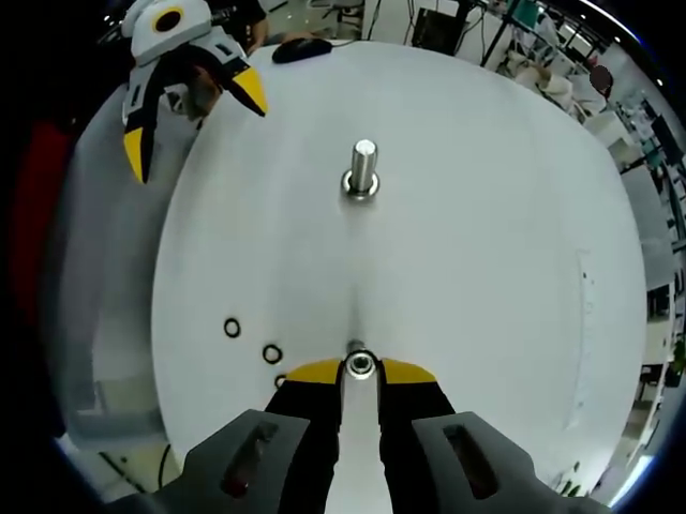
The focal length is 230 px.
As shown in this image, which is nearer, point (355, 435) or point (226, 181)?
point (355, 435)

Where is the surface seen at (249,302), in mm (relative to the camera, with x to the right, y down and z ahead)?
(-92, 37, 190)

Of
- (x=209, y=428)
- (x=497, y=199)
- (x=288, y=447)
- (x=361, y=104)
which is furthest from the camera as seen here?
(x=361, y=104)

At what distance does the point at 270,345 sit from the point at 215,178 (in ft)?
0.637

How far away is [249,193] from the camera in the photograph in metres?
0.214

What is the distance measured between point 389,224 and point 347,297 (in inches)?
3.07

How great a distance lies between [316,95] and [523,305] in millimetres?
370

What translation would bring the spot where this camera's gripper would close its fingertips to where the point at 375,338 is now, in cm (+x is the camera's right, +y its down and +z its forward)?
(1.7, 0.4, 6.2)

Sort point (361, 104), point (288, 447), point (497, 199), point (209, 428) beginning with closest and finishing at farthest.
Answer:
1. point (288, 447)
2. point (209, 428)
3. point (497, 199)
4. point (361, 104)

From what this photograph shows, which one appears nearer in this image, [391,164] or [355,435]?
[355,435]

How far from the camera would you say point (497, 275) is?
7.99 inches

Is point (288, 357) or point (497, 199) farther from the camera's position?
point (497, 199)

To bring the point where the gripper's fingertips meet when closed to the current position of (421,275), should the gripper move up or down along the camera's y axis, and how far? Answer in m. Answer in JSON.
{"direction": "up", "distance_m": 0.049}

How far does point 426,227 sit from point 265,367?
19.9 centimetres

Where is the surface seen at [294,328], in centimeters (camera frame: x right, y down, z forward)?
(-4.9, 5.7, 18.7)

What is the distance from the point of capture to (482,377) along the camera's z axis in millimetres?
180

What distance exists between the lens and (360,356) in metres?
0.124

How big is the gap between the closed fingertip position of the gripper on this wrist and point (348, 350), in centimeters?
6.1

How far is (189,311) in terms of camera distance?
18.5 centimetres

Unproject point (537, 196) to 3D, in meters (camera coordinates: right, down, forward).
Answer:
(0.261, -0.091, 0.230)

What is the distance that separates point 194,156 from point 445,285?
1.108 ft

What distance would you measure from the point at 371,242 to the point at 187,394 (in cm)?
25.4

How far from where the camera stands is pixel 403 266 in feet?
0.662

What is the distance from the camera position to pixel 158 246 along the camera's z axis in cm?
20.7

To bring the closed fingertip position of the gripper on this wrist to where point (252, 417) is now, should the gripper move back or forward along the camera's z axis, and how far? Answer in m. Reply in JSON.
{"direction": "back", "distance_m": 0.071}

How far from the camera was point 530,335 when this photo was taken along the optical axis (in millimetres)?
189

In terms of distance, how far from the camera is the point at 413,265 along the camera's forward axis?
0.202 m
